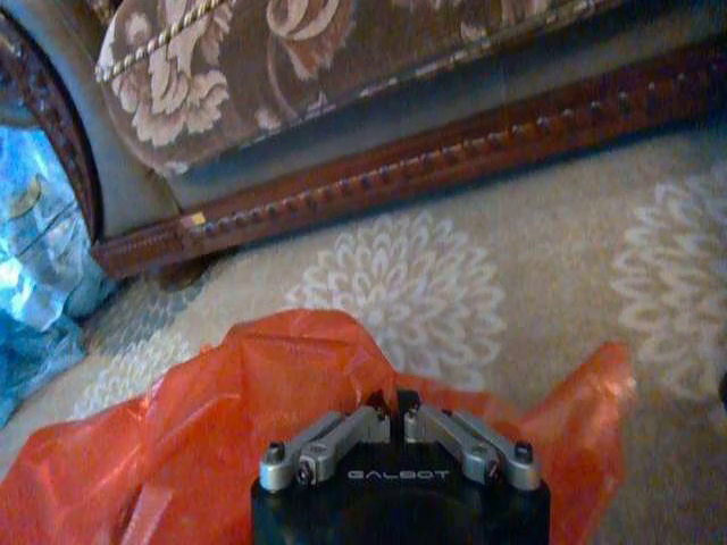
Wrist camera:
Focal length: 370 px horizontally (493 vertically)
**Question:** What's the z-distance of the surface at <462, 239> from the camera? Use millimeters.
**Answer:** 715 mm

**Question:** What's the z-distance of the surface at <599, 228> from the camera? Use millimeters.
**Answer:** 619 mm

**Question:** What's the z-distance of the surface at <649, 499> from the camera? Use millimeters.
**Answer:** 400 mm

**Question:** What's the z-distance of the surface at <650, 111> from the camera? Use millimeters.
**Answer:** 589 mm

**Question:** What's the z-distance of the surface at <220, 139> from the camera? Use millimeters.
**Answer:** 593 mm

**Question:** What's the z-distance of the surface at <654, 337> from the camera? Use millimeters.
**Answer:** 490 mm

